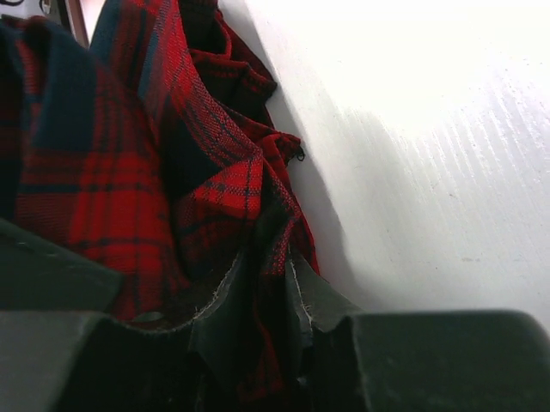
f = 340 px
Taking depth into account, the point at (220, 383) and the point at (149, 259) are 5 centimeters apart.
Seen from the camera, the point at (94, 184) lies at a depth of 11 centimeters.
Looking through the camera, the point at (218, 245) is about 13 centimeters away.
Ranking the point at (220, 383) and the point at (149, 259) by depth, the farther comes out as the point at (149, 259).
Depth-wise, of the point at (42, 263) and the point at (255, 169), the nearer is the point at (42, 263).
